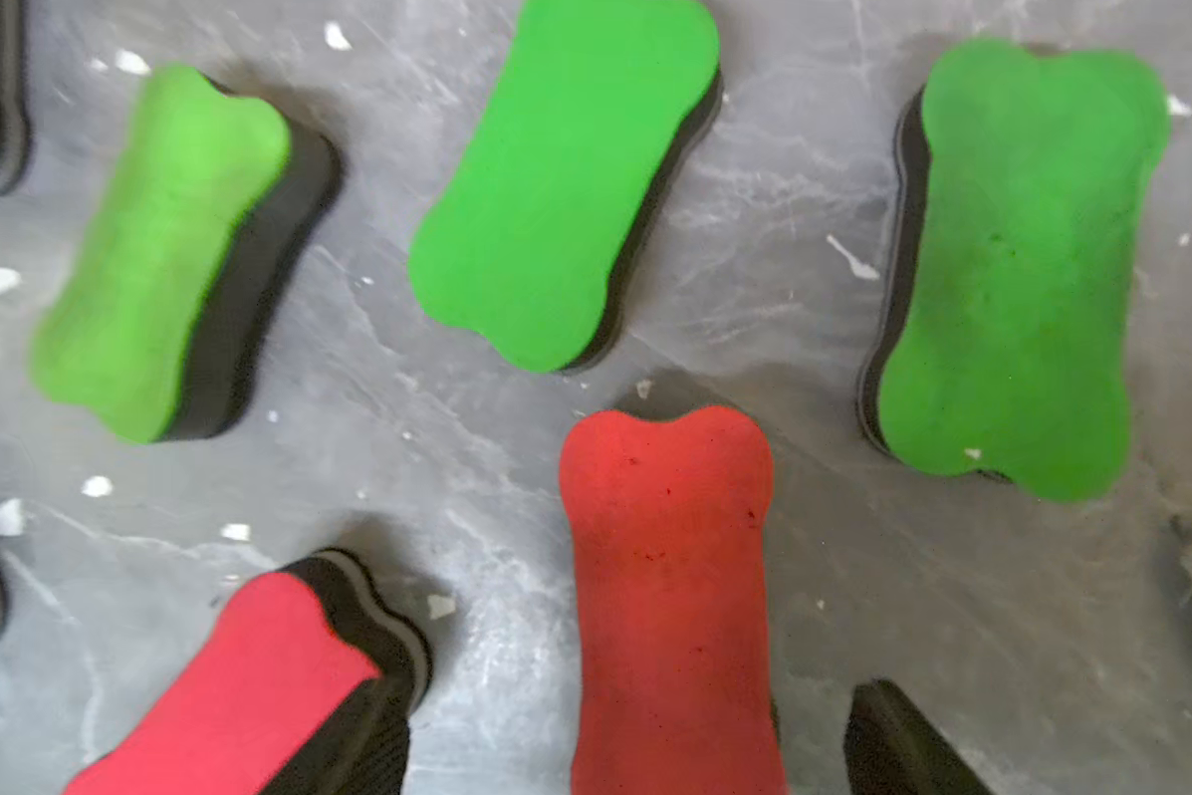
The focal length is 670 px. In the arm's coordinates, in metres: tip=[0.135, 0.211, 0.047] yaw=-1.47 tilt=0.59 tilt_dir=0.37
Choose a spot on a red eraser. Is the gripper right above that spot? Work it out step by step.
Red eraser: pixel (663, 489)
Spot straight below the gripper: (639, 661)
Gap right in the image ≈ 0.004 m
Gap up in the image ≈ 0.028 m
Image right, in the arm's axes = (cos(yaw), sin(yaw)) = (cos(-1.47), sin(-1.47)) = (0.101, -0.995)
Image up, in the arm's axes = (-sin(yaw), cos(yaw)) = (0.995, 0.101)
Move = gap right × image right + gap up × image up = 0.004 × (0.101, -0.995) + 0.028 × (0.995, 0.101) = (0.028, -0.001) m
Target = tip + move = (0.135, 0.211) + (0.028, -0.001) = (0.163, 0.210) m
Length of the move = √(0.028² + (-0.001)²) = 0.028 m
Lined up (within 0.02 m)? 0.028 ≥ 0.02, so no
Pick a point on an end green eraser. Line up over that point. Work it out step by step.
End green eraser: pixel (225, 182)
Spot straight below the gripper: (639, 661)
Gap right in the image ≈ -0.084 m
Gap up in the image ≈ 0.082 m
Image right, in the arm's axes = (cos(yaw), sin(yaw)) = (cos(-1.47), sin(-1.47)) = (0.101, -0.995)
Image up, in the arm's axes = (-sin(yaw), cos(yaw)) = (0.995, 0.101)
Move = gap right × image right + gap up × image up = -0.084 × (0.101, -0.995) + 0.082 × (0.995, 0.101) = (0.073, 0.092) m
Target = tip + move = (0.135, 0.211) + (0.073, 0.092) = (0.208, 0.303) m
Length of the move = √(0.073² + 0.092²) = 0.117 m
Already lined up (within 0.02 m)? 0.117 ≥ 0.02, so no
